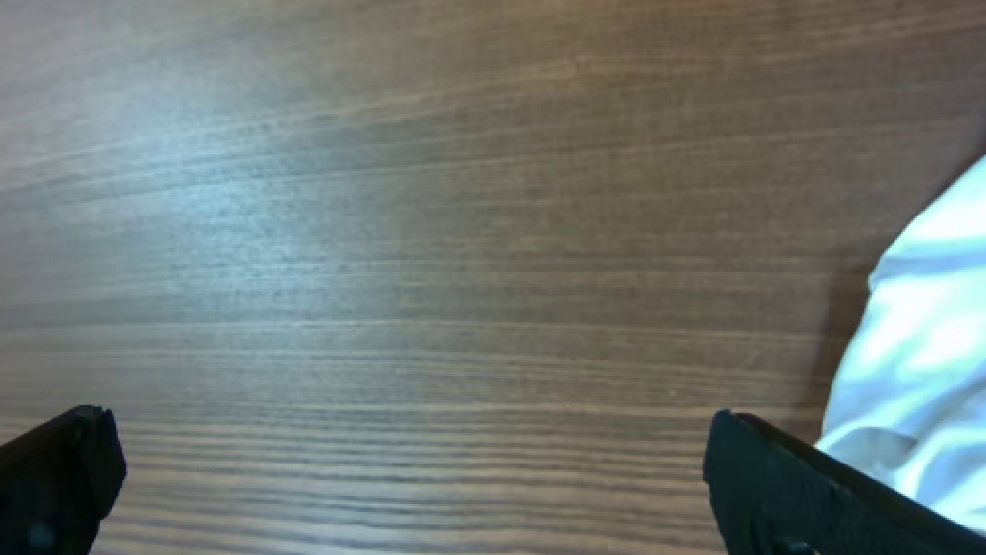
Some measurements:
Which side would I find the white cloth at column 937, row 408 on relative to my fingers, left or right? Right, no doubt.
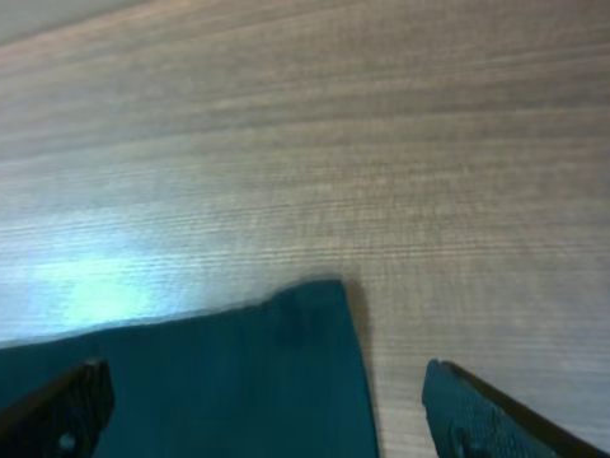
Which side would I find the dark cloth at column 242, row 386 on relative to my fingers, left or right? Left, no doubt.
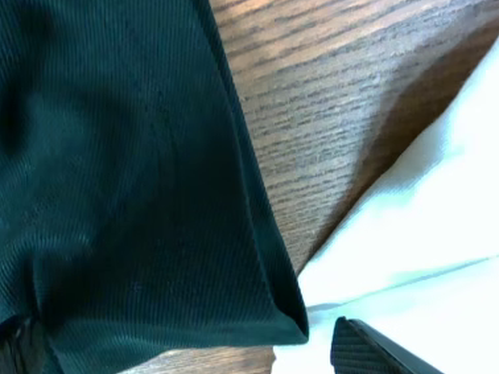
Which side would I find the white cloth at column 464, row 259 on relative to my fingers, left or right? Right, no doubt.
